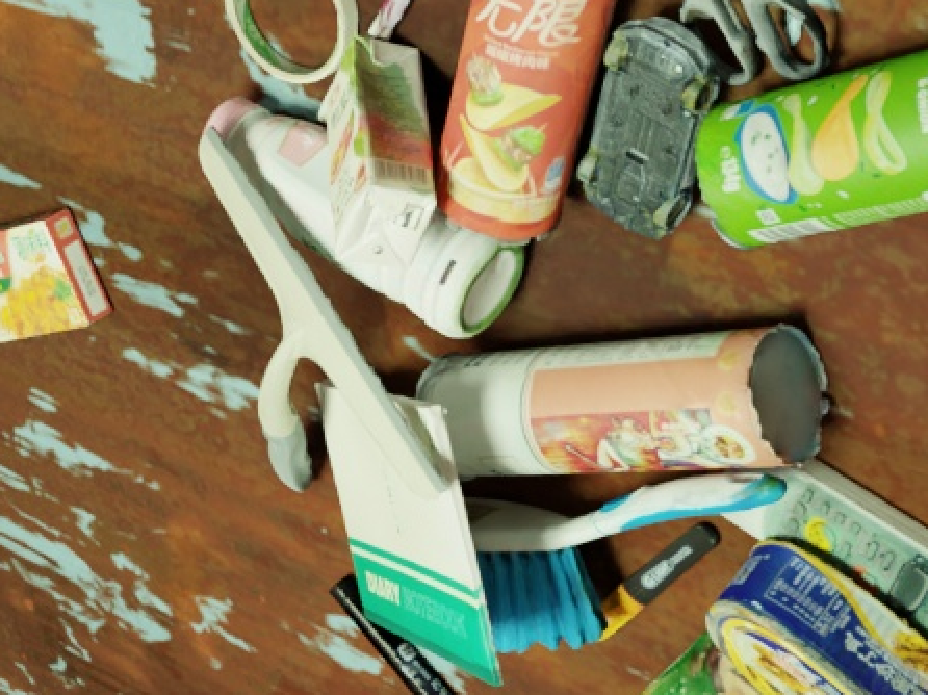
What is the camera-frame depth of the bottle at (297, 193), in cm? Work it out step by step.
Edge pixels: (207, 126), (505, 306)
Physical size across the view ≈ 19.1 cm
Size in pixels = √((505 − 207)² + (306 − 126)²) = 348 px
Focal length ≈ 1910 px
Depth = focal length × physical size / size in pixels = 1910 × 19.1 / 348 = 104.8 cm
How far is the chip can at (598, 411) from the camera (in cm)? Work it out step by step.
Edge pixels: (416, 395), (822, 359)
Physical size across the view ≈ 21.0 cm
Size in pixels = √((822 − 416)² + (395 − 359)²) = 408 px
Depth = focal length × physical size / size in pixels = 1910 × 21.0 / 408 = 98.3 cm
